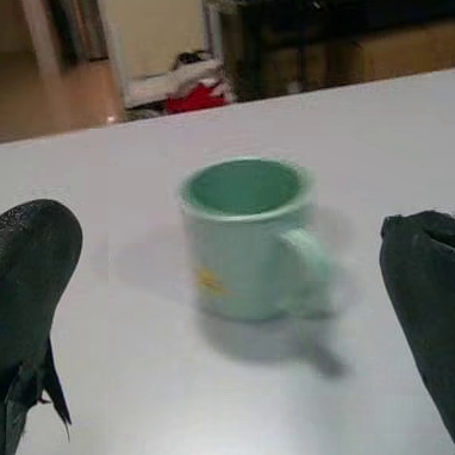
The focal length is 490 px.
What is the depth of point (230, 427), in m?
0.246
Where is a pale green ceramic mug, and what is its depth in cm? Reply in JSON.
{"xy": [262, 268], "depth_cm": 28.8}
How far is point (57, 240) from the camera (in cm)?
9.0
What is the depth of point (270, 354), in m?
0.283
